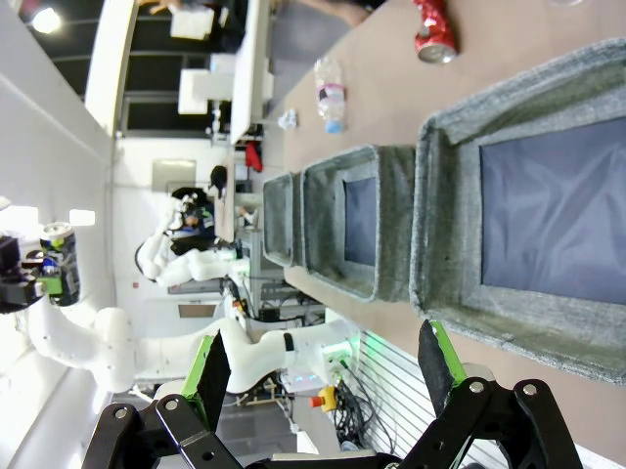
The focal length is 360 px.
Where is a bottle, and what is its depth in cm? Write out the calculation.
Position in the image: (329, 83)
Edges: (317, 96), (345, 93)
Size in pixels = sqrt((345 - 317)**2 + (96 - 93)**2) = 28 px
Physical size ~ 5.7 cm
Depth = focal length * physical size / size in pixels = 360 * 5.7 / 28 = 73.3 cm
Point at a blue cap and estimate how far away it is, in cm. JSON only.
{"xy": [334, 126], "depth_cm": 69.3}
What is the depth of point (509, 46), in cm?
31.0
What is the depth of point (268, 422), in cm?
417.2
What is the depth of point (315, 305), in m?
2.685
